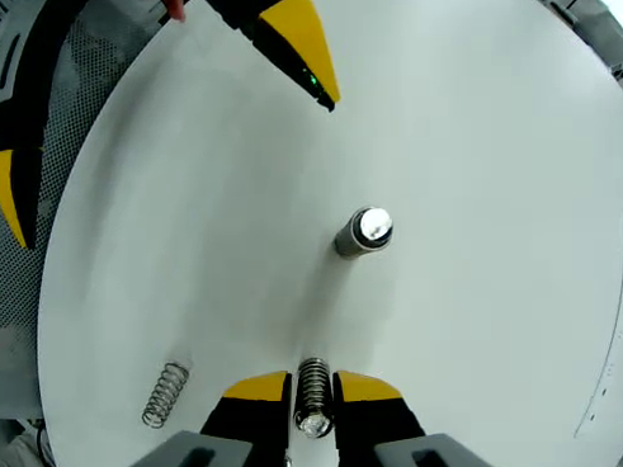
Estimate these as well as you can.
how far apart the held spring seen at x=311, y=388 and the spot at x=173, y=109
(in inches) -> 8 inches
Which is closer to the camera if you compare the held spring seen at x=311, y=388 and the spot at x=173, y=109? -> The held spring seen at x=311, y=388
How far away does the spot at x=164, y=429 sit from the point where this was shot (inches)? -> 5 inches
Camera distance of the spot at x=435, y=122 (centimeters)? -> 16 centimeters
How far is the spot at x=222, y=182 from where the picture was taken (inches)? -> 6 inches
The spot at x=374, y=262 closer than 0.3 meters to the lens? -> Yes
